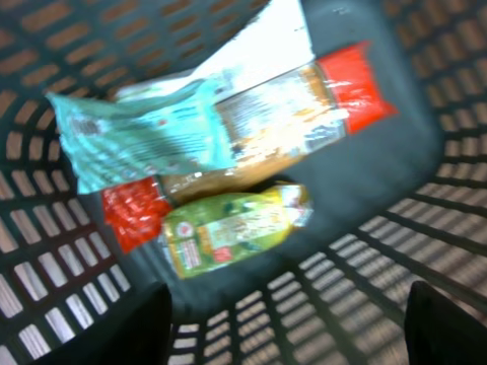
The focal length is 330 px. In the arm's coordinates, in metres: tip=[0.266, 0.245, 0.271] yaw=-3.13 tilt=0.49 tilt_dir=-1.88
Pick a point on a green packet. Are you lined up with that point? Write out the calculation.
Green packet: at (228, 226)
Spot straight below the gripper: (243, 223)
Error right in the image ≈ -0.013 m
Error up in the image ≈ -0.003 m
Image right, in the arm's axes = (cos(yaw), sin(yaw)) = (cos(-3.13), sin(-3.13)) = (-1.000, -0.012)
Image up, in the arm's axes = (-sin(yaw), cos(yaw)) = (0.012, -1.000)
Move = error right × image right + error up × image up = -0.013 × (-1.000, -0.012) + (-0.003) × (0.012, -1.000) = (0.013, 0.003) m
Target = tip + move = (0.266, 0.245) + (0.013, 0.003) = (0.279, 0.248) m
Length of the move = √(0.013² + 0.003²) = 0.013 m
Lined up (within 0.02 m)? 0.013 < 0.02, so yes
